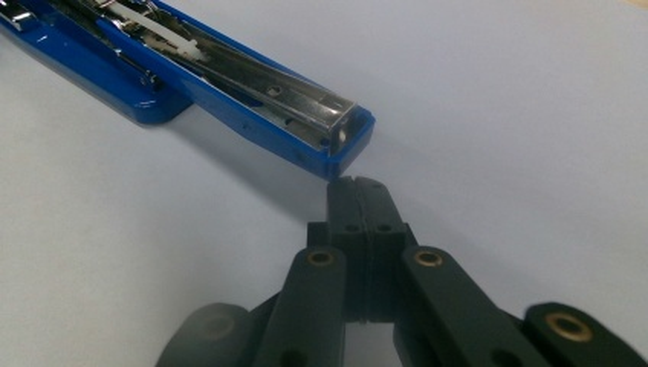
Is pixel (605, 123) or pixel (340, 149) the nearer one?

Pixel (340, 149).

Is pixel (230, 285) or pixel (119, 74) the nearer one?

Pixel (230, 285).

Is pixel (425, 75) or pixel (627, 266) the nearer one?

Pixel (627, 266).

What's the distance to pixel (379, 158) from the camera position? Measure in inches. Roughly is fine.

Approximately 5 in.

I need the actual distance from pixel (230, 285) to pixel (627, 266), not the on-screen one. Measure in inches. Roughly is fine.

Approximately 5 in.

